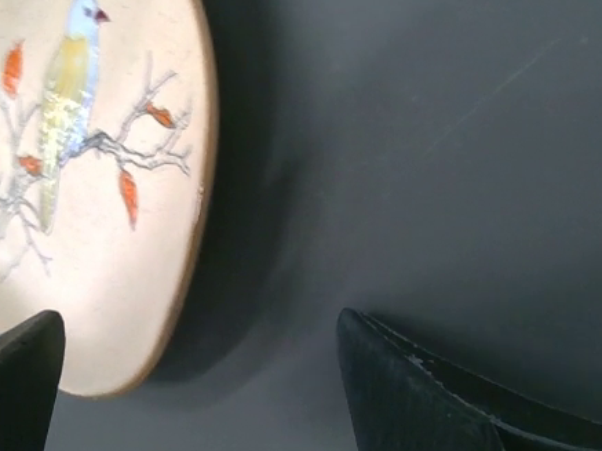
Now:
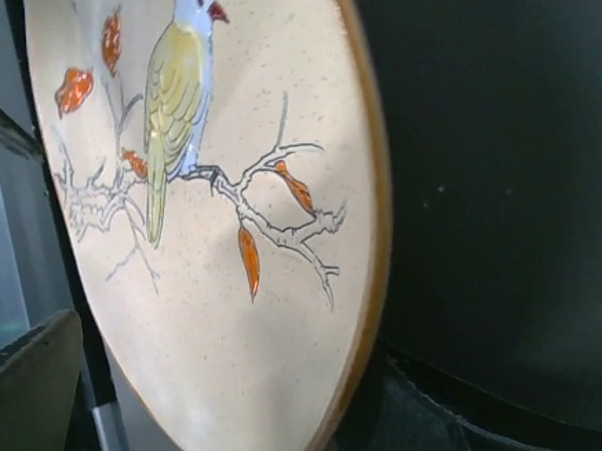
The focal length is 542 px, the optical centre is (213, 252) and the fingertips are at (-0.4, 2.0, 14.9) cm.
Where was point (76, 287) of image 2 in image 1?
out of view
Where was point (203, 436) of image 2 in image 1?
[92, 370]
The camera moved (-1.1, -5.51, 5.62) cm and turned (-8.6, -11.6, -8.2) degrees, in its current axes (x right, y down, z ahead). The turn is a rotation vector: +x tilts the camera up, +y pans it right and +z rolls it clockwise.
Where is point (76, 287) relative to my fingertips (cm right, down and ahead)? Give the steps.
In image 1: out of view, so can't triangulate
Depth ≈ 36.3 cm
Right of the camera = (x - centre x) · depth / focal length = (76 - 213) · 36.3 / 542 = -9.2 cm
Down from the camera = (y - centre y) · depth / focal length = (287 - 252) · 36.3 / 542 = 2.3 cm
Offset = (right, down, depth) - fingertips = (-9.2, 2.3, 36.3) - (-0.4, 2.0, 14.9) = (-8.8, 0.3, 21.4) cm
If I closed now, would that point be between the fingertips? no
